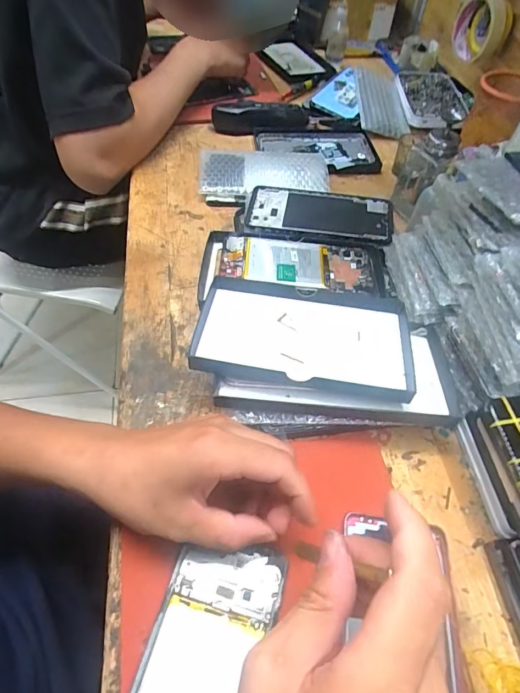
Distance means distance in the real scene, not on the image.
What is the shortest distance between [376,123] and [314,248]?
0.987ft

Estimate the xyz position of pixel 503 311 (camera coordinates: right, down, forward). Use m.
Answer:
(0.172, -0.025, 0.287)

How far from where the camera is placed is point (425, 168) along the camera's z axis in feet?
1.55

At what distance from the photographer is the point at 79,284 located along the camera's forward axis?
81.4cm

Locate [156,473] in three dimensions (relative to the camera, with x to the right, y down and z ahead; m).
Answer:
(-0.061, 0.075, 0.240)

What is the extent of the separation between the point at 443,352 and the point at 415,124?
1.386 feet

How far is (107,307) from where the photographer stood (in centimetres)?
78.9

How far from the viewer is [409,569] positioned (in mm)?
148

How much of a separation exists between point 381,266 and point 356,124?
0.956ft

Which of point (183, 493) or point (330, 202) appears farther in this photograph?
point (330, 202)

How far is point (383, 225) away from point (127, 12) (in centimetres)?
50.1

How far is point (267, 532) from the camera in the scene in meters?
0.26

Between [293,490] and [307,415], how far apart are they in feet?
0.27

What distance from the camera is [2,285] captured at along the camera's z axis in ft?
2.54

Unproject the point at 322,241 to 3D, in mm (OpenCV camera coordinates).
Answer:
(66, -111, 432)

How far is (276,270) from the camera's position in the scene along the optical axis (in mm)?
404

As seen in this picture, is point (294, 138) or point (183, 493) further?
point (294, 138)

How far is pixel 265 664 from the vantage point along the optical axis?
0.542 feet

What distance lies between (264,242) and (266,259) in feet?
0.08

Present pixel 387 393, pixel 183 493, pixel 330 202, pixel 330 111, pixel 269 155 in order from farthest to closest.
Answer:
pixel 330 111 > pixel 269 155 > pixel 330 202 > pixel 387 393 > pixel 183 493

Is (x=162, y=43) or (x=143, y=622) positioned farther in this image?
(x=162, y=43)

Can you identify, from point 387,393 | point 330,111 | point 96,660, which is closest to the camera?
point 387,393

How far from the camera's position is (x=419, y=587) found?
5.66 inches
